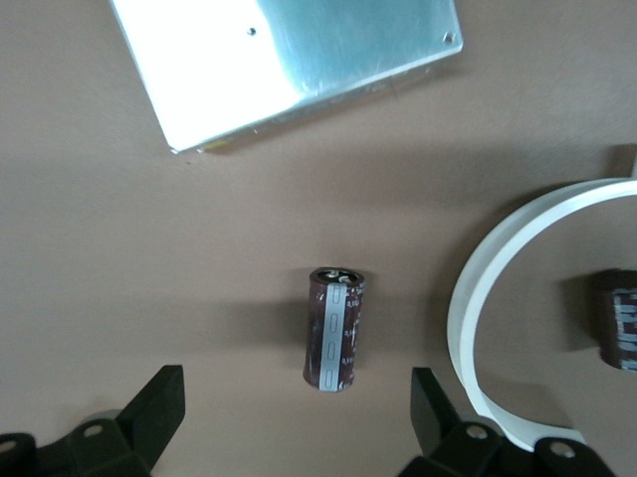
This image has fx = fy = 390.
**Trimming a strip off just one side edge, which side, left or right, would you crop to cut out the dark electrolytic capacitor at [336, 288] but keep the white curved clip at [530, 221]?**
left

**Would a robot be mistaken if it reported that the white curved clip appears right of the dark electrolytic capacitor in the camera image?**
no

